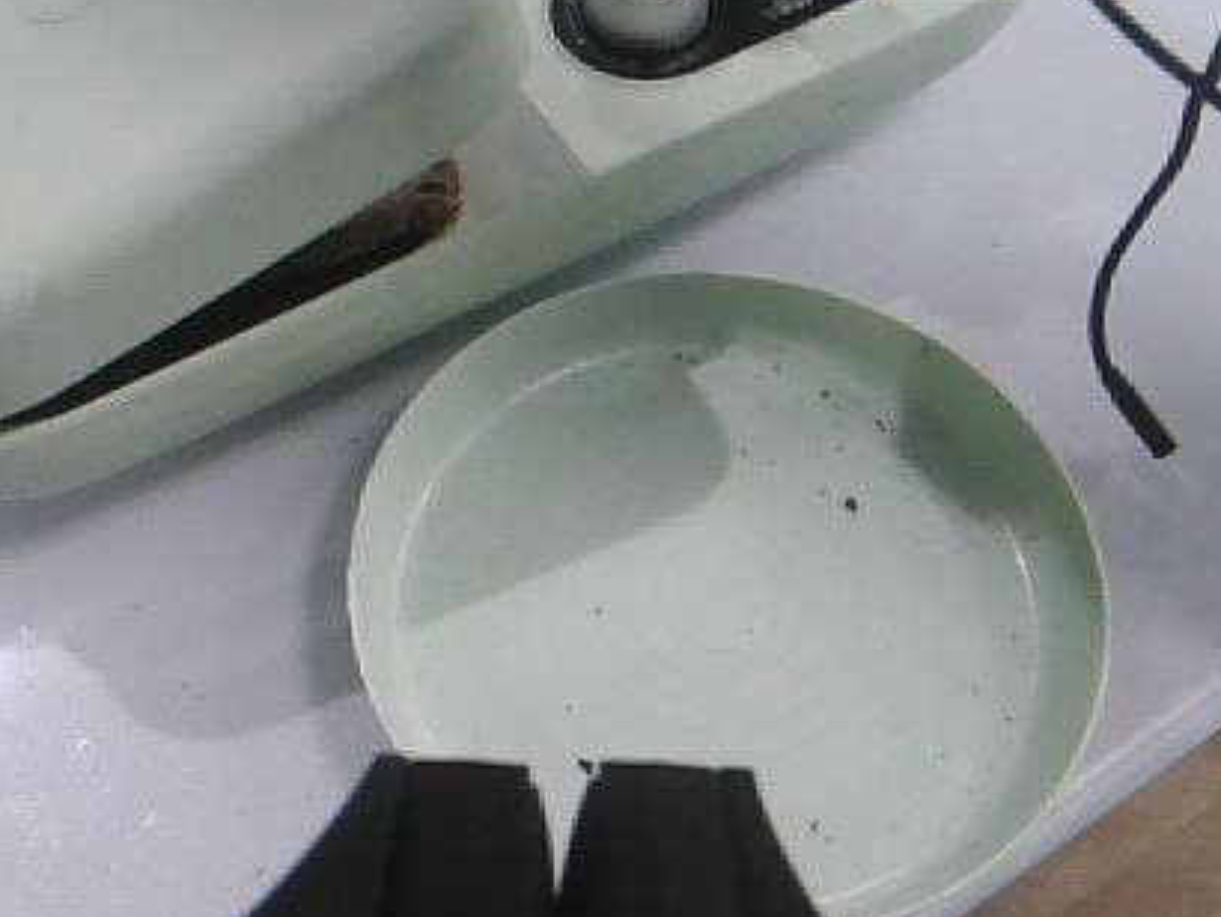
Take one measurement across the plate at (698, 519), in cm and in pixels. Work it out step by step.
True size ~ 18.4 cm
Edges: (378, 457), (1097, 701)
Apparent size = sqrt((1097 - 378)**2 + (701 - 457)**2) = 759 px
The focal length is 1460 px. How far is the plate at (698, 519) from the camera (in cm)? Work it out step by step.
Depth = focal length * true size / apparent size = 1460 * 18.4 / 759 = 35.4 cm
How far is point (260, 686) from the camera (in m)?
0.360
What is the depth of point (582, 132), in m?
0.376
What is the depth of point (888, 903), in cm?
32.8
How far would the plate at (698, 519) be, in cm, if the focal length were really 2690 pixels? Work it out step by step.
Depth = focal length * true size / apparent size = 2690 * 18.4 / 759 = 65.2 cm
